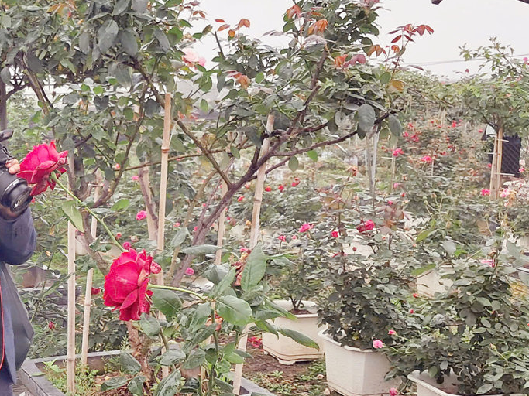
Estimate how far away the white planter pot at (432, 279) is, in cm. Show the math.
Endpoints: (416, 285), (452, 270)
Real span ~ 26.5 cm
Apparent span = sqrt((452 - 416)**2 + (285 - 270)**2) = 39 px
Focal length ~ 700 px
Distance from the camera = focal length * real span / apparent span = 700 * 26.5 / 39 = 475.6 cm
